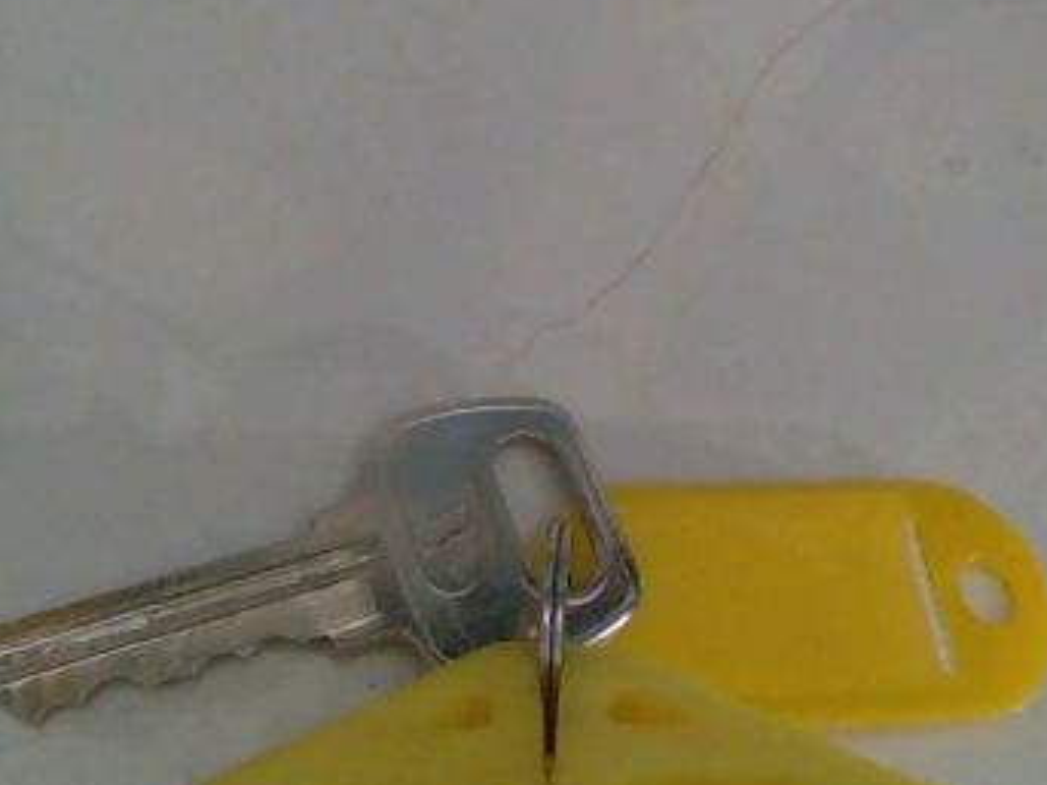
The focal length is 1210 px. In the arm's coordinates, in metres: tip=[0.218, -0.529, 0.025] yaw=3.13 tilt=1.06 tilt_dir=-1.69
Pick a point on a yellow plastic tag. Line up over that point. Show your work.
Yellow plastic tag: at (840, 594)
Going straight down, the gripper lands at: (542, 732)
Gap right in the image ≈ 0.027 m
Gap up in the image ≈ 0.012 m
Image right, in the arm's axes = (cos(yaw), sin(yaw)) = (cos(3.13), sin(3.13)) = (-1.000, 0.012)
Image up, in the arm's axes = (-sin(yaw), cos(yaw)) = (-0.012, -1.000)
Move = gap right × image right + gap up × image up = 0.027 × (-1.000, 0.012) + 0.012 × (-0.012, -1.000) = (-0.027, -0.012) m
Target = tip + move = (0.218, -0.529) + (-0.027, -0.012) = (0.191, -0.541) m
Distance to move = √((-0.027)² + (-0.012)²) = 0.030 m
Lined up already (within 0.02 m)? 0.030 ≥ 0.02, so no
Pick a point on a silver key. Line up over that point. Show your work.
Silver key: at (276, 600)
Going straight down, the gripper lands at: (542, 732)
Gap right in the image ≈ -0.022 m
Gap up in the image ≈ 0.009 m
Image right, in the arm's axes = (cos(yaw), sin(yaw)) = (cos(3.13), sin(3.13)) = (-1.000, 0.012)
Image up, in the arm's axes = (-sin(yaw), cos(yaw)) = (-0.012, -1.000)
Move = gap right × image right + gap up × image up = -0.022 × (-1.000, 0.012) + 0.009 × (-0.012, -1.000) = (0.022, -0.009) m
Target = tip + move = (0.218, -0.529) + (0.022, -0.009) = (0.240, -0.538) m
Distance to move = √(0.022² + (-0.009)²) = 0.024 m
Lined up already (within 0.02 m)? 0.024 ≥ 0.02, so no
